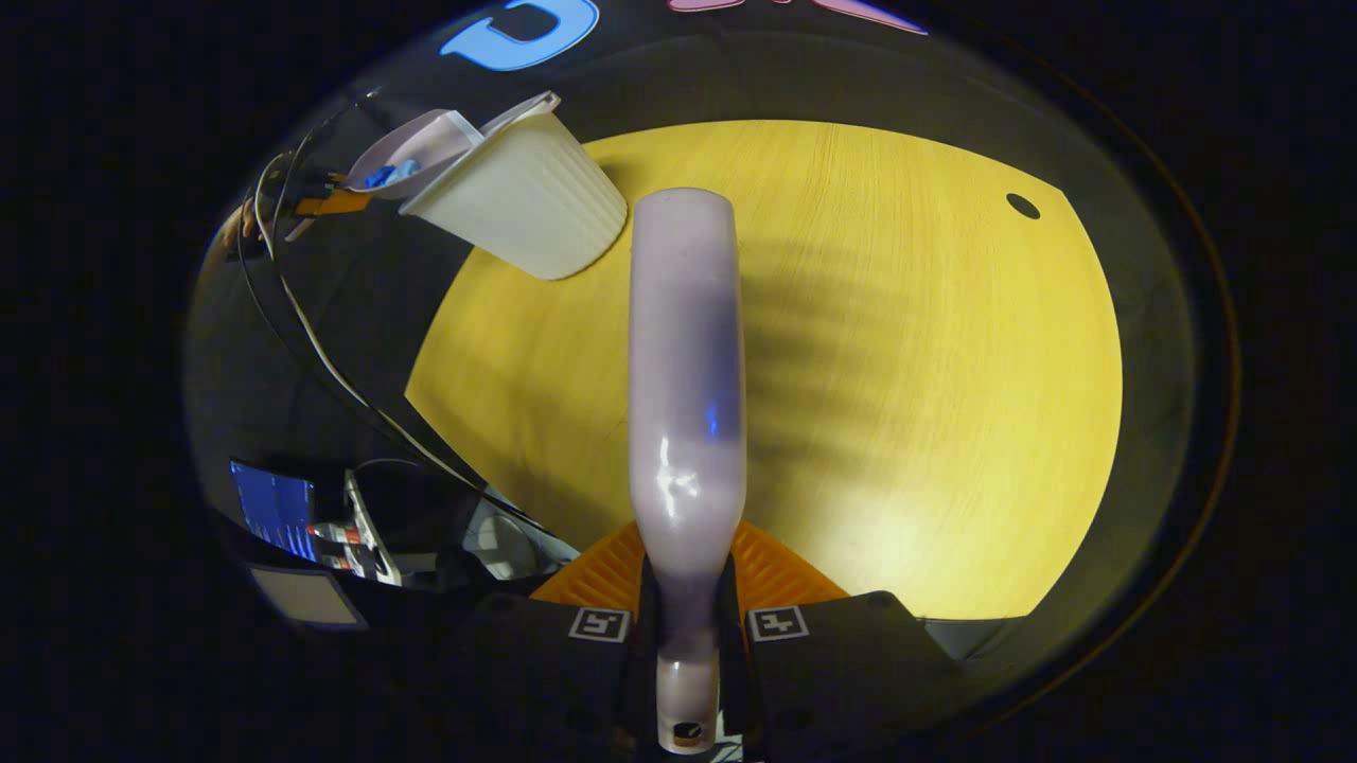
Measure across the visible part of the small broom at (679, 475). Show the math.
Physical size ≈ 3.3 cm
Edges: (630, 475), (744, 475)
Size in the image = 744 - 630 = 114 px
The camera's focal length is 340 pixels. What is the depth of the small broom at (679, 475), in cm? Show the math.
Distance from the camera = focal length × physical size / size in the image = 340 × 3.3 / 114 = 9.8 cm
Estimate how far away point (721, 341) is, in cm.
9.5
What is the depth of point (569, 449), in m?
0.313
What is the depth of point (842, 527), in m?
0.218
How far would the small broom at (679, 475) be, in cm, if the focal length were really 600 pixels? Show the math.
Distance from the camera = focal length × physical size / size in the image = 600 × 3.3 / 114 = 17.4 cm
